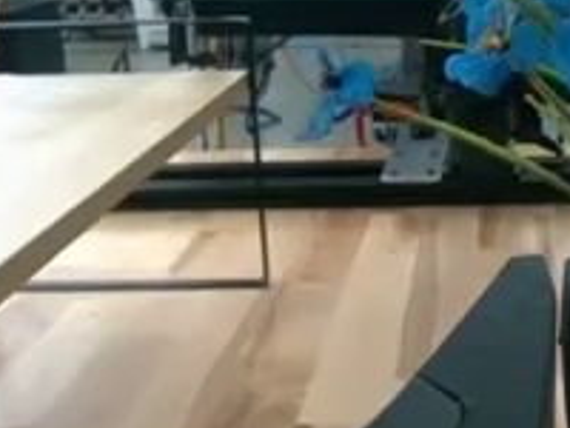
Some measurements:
- Point (560, 209) further away than point (29, 249)? (Y/N)
- Y.
- Point (386, 332) further away than point (303, 192)? (Y/N)
- N.
- Point (229, 332) further away than point (326, 166)? (Y/N)
- N.
- Need depth of point (277, 372) from the camera. In millimeters, please.
- Approx. 532 mm.
- Determine the distance from point (386, 332) to point (326, 166). In millimeters, please.
- Approx. 286 mm.
